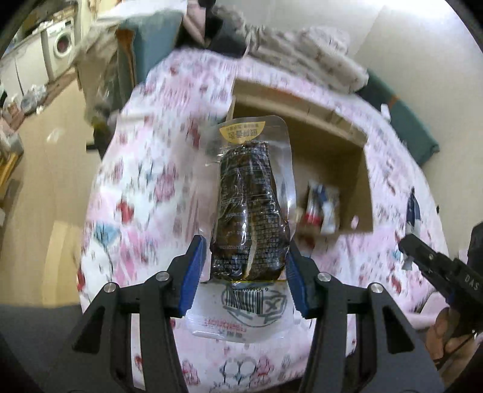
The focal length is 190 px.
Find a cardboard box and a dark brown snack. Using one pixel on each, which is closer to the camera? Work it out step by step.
Cardboard box: at (327, 146), depth ~ 34.9 cm
Dark brown snack: at (250, 239), depth ~ 10.7 cm
Compare the depths: 10.7 < 34.9
Closer to the camera: dark brown snack
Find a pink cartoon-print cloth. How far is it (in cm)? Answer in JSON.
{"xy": [145, 206], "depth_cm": 27.5}
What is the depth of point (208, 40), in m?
0.671
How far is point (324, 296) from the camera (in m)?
0.064
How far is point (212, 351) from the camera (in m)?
0.187
